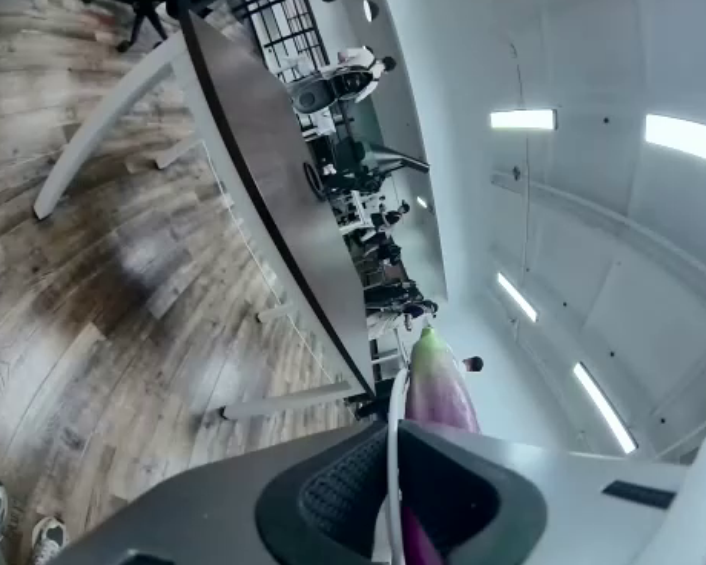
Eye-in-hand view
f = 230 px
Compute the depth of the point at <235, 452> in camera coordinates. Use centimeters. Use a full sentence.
The estimated depth of the point at <235, 452> from the camera is 94.6 centimeters.
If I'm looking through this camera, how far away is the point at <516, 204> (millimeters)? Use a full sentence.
The range from the camera to the point at <516, 204> is 3382 millimeters.
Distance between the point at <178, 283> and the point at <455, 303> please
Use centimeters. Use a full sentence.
A straight line from the point at <178, 283> to the point at <455, 303> would be 530.6 centimeters long.
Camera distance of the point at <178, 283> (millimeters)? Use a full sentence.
From the viewpoint of this photo, the point at <178, 283> is 1025 millimeters away.
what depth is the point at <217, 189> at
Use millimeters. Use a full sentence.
The z-distance from the camera to the point at <217, 189> is 1509 millimeters.
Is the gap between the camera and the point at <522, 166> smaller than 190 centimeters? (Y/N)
N
